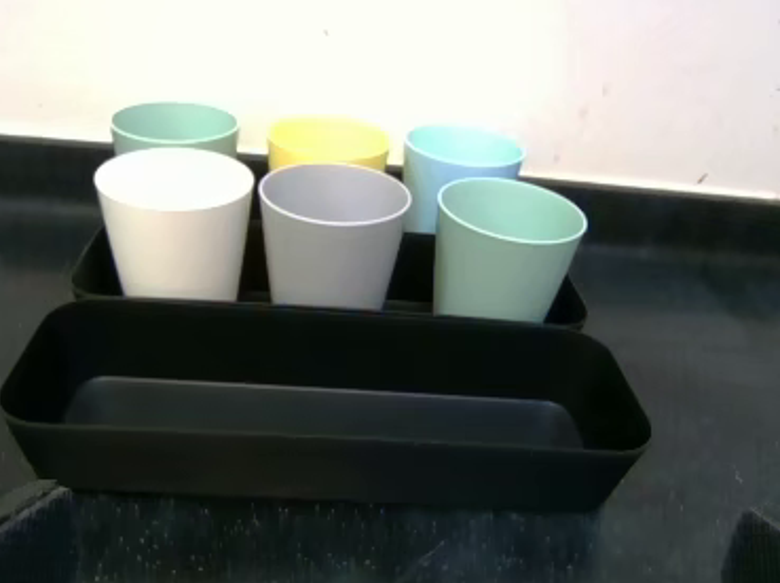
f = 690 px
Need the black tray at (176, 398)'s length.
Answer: Roughly 270 millimetres.
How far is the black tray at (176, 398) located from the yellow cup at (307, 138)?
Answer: Roughly 207 millimetres.
